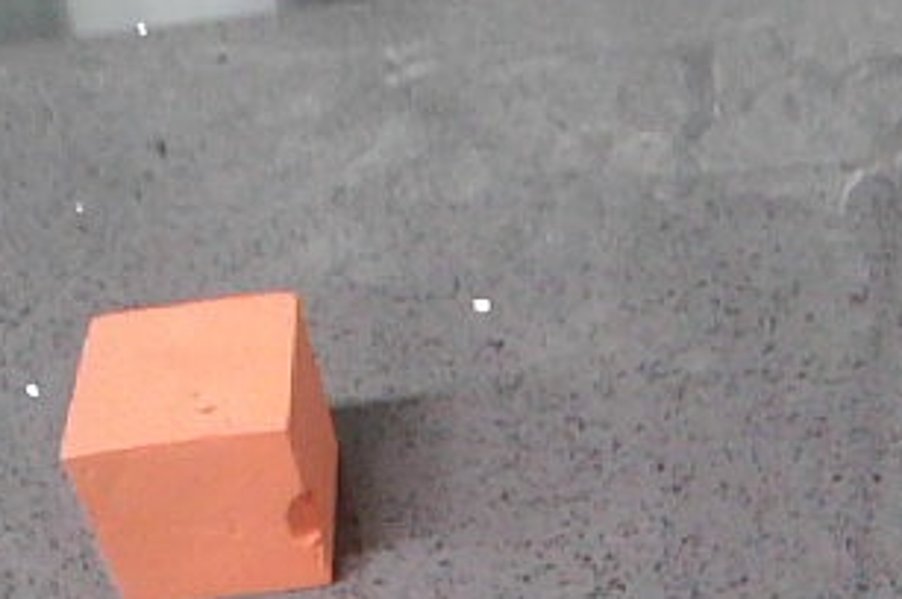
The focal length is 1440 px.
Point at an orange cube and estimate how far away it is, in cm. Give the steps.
Position in the image: (198, 430)
Endpoints: (182, 306), (217, 594)
Size in the image = √((217 − 182)² + (594 − 306)²) = 290 px
Real size ≈ 8.2 cm
Distance = focal length × real size ÷ size in the image = 1440 × 8.2 ÷ 290 = 40.7 cm
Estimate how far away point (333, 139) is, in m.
0.585
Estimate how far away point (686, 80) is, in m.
0.592
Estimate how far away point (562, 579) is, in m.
0.405
